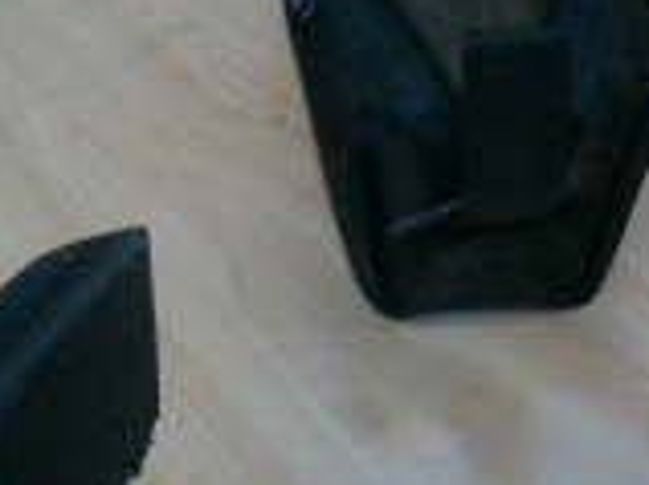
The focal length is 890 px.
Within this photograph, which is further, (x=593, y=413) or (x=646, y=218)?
(x=646, y=218)

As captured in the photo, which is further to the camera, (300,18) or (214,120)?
(214,120)

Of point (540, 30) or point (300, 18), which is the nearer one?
point (540, 30)

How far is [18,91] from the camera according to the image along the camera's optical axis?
29.2 centimetres

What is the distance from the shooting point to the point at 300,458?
0.190m

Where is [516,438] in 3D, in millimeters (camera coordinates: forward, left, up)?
(188, -41, -42)

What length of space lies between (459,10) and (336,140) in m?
0.134

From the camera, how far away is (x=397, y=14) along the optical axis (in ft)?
0.589

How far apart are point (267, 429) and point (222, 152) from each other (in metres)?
0.095

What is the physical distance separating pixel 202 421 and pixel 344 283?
1.95 inches

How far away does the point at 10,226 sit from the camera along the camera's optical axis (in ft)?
0.818

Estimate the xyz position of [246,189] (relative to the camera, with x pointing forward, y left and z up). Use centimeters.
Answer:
(25.0, 2.1, 1.5)

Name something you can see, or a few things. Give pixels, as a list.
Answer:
- black pouch (463,42)

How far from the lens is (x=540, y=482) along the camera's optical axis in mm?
180

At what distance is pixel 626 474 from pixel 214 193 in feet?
0.432

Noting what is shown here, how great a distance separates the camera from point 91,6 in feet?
1.059

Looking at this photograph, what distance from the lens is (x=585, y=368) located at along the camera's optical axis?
19.7cm

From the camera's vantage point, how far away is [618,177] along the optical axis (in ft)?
0.602
